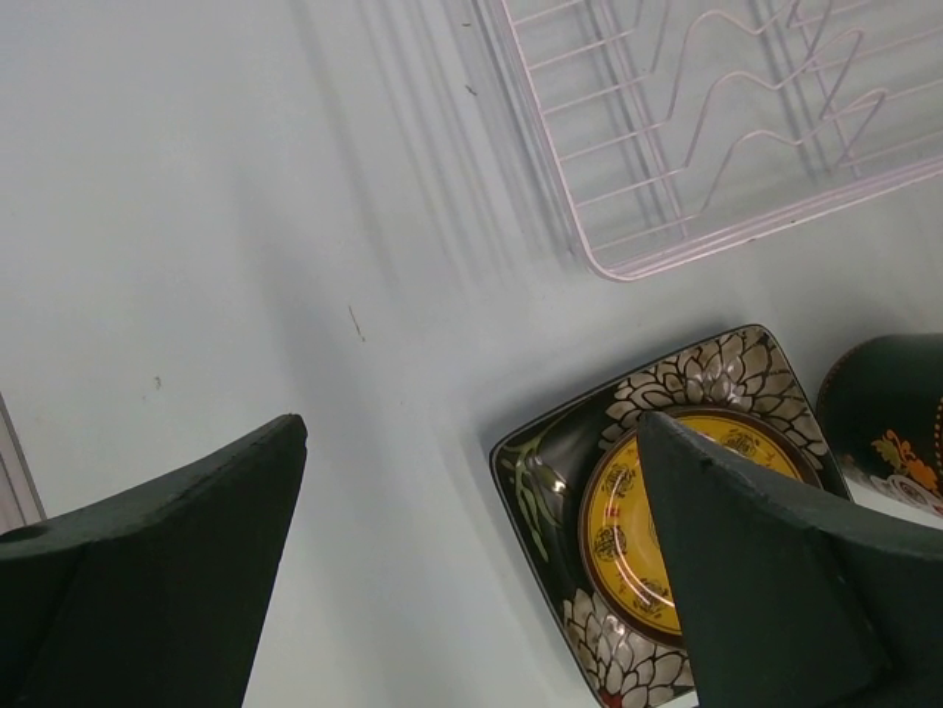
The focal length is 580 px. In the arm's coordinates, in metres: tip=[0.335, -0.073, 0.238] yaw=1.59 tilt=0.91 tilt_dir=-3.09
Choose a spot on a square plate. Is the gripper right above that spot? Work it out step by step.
Square plate: pixel (738, 369)
Where the gripper would land: (488, 396)
Gap right in the image ≈ 0.155 m
Gap up in the image ≈ 0.017 m
Image right, in the arm's axes = (cos(yaw), sin(yaw)) = (cos(1.59), sin(1.59)) = (-0.019, 1.000)
Image up, in the arm's axes = (-sin(yaw), cos(yaw)) = (-1.000, -0.019)
Move = gap right × image right + gap up × image up = 0.155 × (-0.019, 1.000) + 0.017 × (-1.000, -0.019) = (-0.020, 0.155) m
Goal = tip + move = (0.335, -0.073) + (-0.020, 0.155) = (0.315, 0.082) m
Length of the move = √((-0.020)² + 0.155²) = 0.156 m
Lined up (within 0.02 m)? 0.156 ≥ 0.02, so no
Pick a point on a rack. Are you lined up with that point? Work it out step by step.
Rack: pixel (693, 129)
Where the gripper would land: (488, 396)
Gap right in the image ≈ 0.135 m
Gap up in the image ≈ 0.173 m
Image right, in the arm's axes = (cos(yaw), sin(yaw)) = (cos(1.59), sin(1.59)) = (-0.019, 1.000)
Image up, in the arm's axes = (-sin(yaw), cos(yaw)) = (-1.000, -0.019)
Move = gap right × image right + gap up × image up = 0.135 × (-0.019, 1.000) + 0.173 × (-1.000, -0.019) = (-0.176, 0.132) m
Goal = tip + move = (0.335, -0.073) + (-0.176, 0.132) = (0.159, 0.059) m
Length of the move = √((-0.176)² + 0.132²) = 0.220 m
Lined up (within 0.02 m)? 0.220 ≥ 0.02, so no
